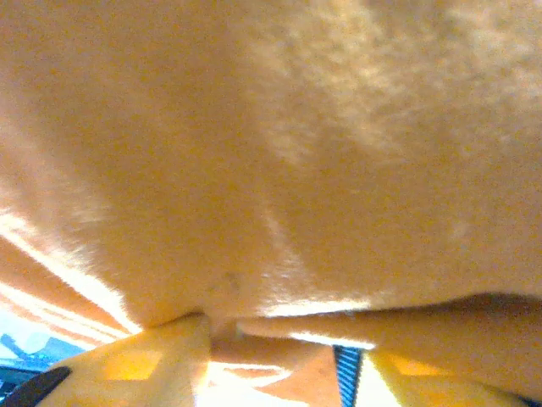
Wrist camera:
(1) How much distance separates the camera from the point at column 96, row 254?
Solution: That's 7.2 cm.
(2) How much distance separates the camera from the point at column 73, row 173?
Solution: That's 6.2 cm.
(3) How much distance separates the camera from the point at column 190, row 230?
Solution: That's 6.8 cm.
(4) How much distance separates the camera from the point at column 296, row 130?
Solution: That's 4.8 cm.
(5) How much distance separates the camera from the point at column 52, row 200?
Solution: That's 6.6 cm.
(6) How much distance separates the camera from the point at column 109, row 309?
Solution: That's 8.3 cm.
